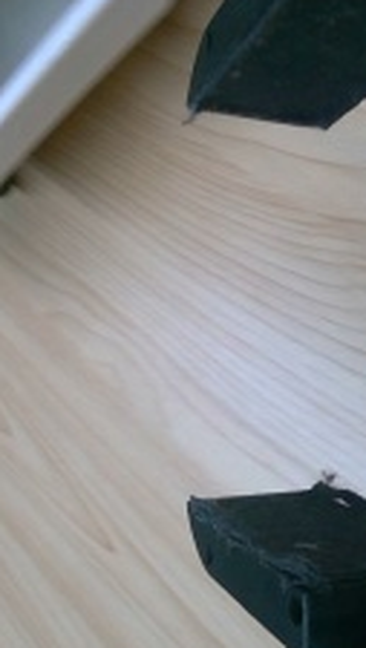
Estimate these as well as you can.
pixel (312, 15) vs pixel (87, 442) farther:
Pixel (87, 442)
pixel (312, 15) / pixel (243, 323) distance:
145 millimetres
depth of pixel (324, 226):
201 millimetres
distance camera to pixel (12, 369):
298 millimetres
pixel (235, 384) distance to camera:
224 millimetres
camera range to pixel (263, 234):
215 millimetres
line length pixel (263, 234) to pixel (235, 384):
54 millimetres
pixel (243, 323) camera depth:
221 millimetres
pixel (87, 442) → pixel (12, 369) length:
55 millimetres
